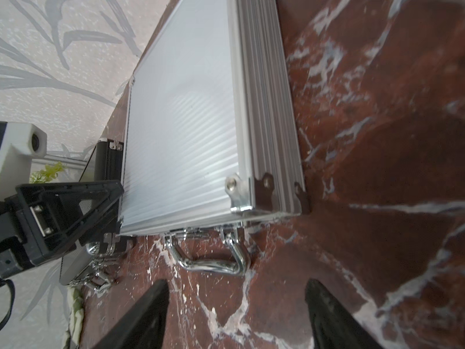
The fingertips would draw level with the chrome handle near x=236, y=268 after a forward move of 2.2 in.
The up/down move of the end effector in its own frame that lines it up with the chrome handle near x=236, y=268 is 2.2 in down.
